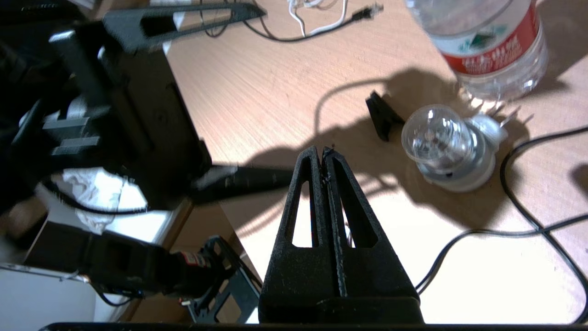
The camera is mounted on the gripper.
Find the depth of point (x=537, y=186). [meters] No need to be exact. Just the number.
0.24

Determine whether point (x=155, y=134) is positioned farther from the camera than point (x=199, y=55). Answer yes or no.
No

what depth is point (x=553, y=100) at
[meters] No need to be exact. Just the number.
0.25

Is point (x=36, y=60) more in the foreground than point (x=569, y=81)? Answer yes or no.
Yes

Give me the depth of point (x=181, y=218). [meters] No need to be exact. Just the number.
1.39

Calculate the distance from point (x=199, y=55) to point (x=36, y=60). [meters] No need to be exact. Just the number.
0.71

